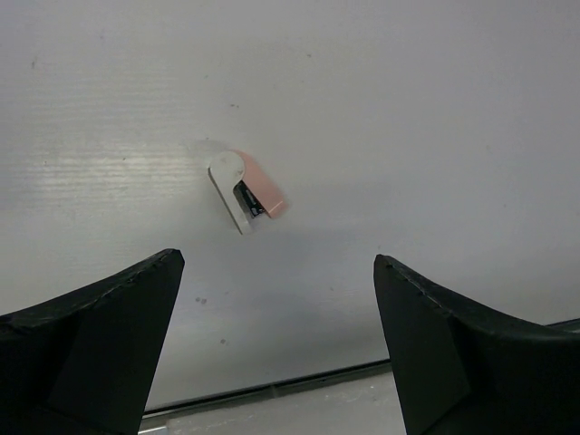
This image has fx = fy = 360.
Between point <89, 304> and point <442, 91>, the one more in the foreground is point <89, 304>.
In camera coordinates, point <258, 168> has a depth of 29.4 cm.
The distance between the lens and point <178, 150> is 27.8 cm.
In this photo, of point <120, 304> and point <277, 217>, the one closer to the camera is point <120, 304>.
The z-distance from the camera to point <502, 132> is 35.2 cm.
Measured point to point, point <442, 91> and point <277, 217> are 19.7 cm apart.
